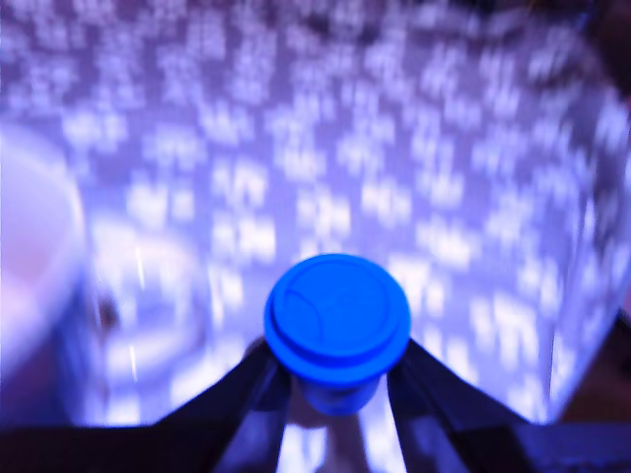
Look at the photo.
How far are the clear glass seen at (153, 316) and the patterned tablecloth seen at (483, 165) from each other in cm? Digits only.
23.7
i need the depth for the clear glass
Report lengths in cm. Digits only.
17.5
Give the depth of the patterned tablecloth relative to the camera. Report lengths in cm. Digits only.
30.8
